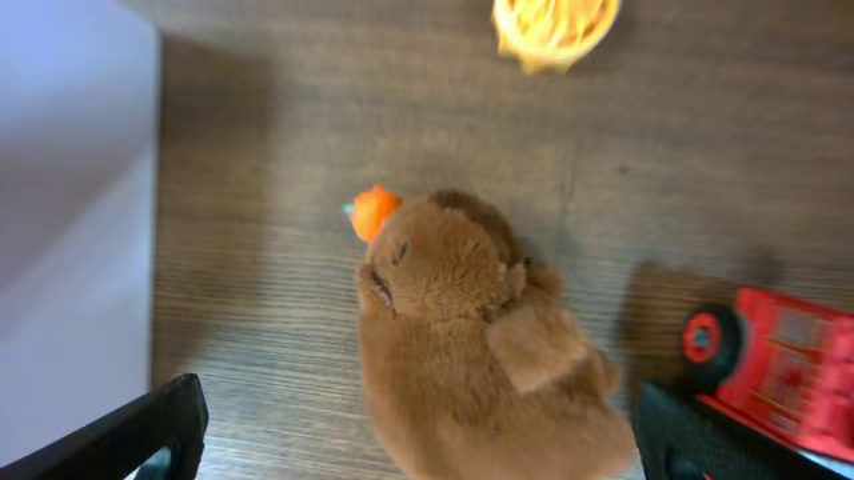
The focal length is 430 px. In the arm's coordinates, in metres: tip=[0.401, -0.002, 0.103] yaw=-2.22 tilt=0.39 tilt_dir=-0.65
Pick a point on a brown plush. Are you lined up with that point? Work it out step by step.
Brown plush: pixel (490, 379)
Where the gripper would land: (422, 341)
Gap right in the image ≈ 0.021 m
Gap up in the image ≈ -0.011 m
Image right, in the arm's axes = (cos(yaw), sin(yaw)) = (cos(-2.22), sin(-2.22)) = (-0.605, -0.797)
Image up, in the arm's axes = (-sin(yaw), cos(yaw)) = (0.797, -0.605)
Move = gap right × image right + gap up × image up = 0.021 × (-0.605, -0.797) + (-0.011) × (0.797, -0.605) = (-0.021, -0.010) m
Target = tip + move = (0.401, -0.002) + (-0.021, -0.010) = (0.380, -0.012) m
Length of the move = √((-0.021)² + (-0.010)²) = 0.023 m
Lined up (within 0.02 m)? 0.023 ≥ 0.02, so no
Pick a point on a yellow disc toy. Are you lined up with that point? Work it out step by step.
Yellow disc toy: pixel (550, 31)
Where the gripper would land: (422, 341)
Gap right in the image ≈ 0.053 m
Gap up in the image ≈ 0.119 m
Image right, in the arm's axes = (cos(yaw), sin(yaw)) = (cos(-2.22), sin(-2.22)) = (-0.605, -0.797)
Image up, in the arm's axes = (-sin(yaw), cos(yaw)) = (0.797, -0.605)
Move = gap right × image right + gap up × image up = 0.053 × (-0.605, -0.797) + 0.119 × (0.797, -0.605) = (0.063, -0.114) m
Target = tip + move = (0.401, -0.002) + (0.063, -0.114) = (0.464, -0.116) m
Length of the move = √(0.063² + (-0.114)²) = 0.130 m
Lined up (within 0.02 m)? 0.130 ≥ 0.02, so no
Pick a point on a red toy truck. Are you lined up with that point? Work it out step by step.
Red toy truck: pixel (769, 347)
Where the gripper would land: (422, 341)
Gap right in the image ≈ 0.130 m
Gap up in the image ≈ -0.008 m
Image right, in the arm's axes = (cos(yaw), sin(yaw)) = (cos(-2.22), sin(-2.22)) = (-0.605, -0.797)
Image up, in the arm's axes = (-sin(yaw), cos(yaw)) = (0.797, -0.605)
Move = gap right × image right + gap up × image up = 0.130 × (-0.605, -0.797) + (-0.008) × (0.797, -0.605) = (-0.085, -0.099) m
Target = tip + move = (0.401, -0.002) + (-0.085, -0.099) = (0.316, -0.101) m
Length of the move = √((-0.085)² + (-0.099)²) = 0.130 m
Lined up (within 0.02 m)? 0.130 ≥ 0.02, so no
